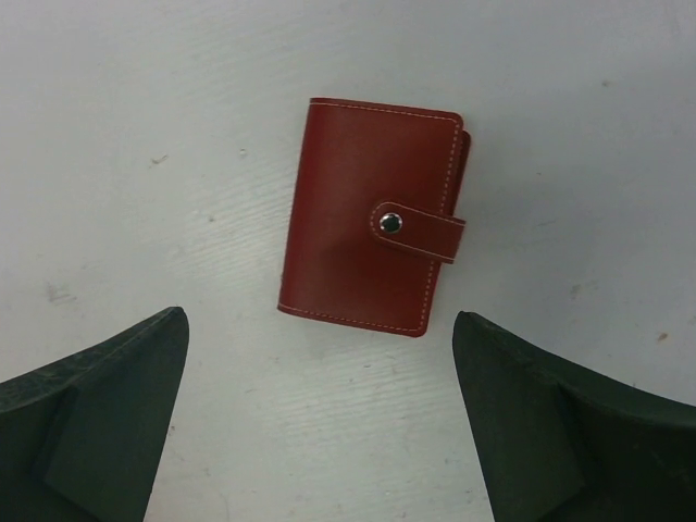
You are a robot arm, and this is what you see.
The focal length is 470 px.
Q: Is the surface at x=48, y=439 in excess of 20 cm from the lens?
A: No.
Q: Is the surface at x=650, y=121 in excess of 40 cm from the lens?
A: No.
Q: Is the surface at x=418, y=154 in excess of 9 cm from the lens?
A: Yes.
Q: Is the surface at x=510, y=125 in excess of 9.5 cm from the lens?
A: Yes.
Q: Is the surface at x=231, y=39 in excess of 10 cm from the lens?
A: Yes.
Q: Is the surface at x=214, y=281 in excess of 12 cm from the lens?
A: Yes.
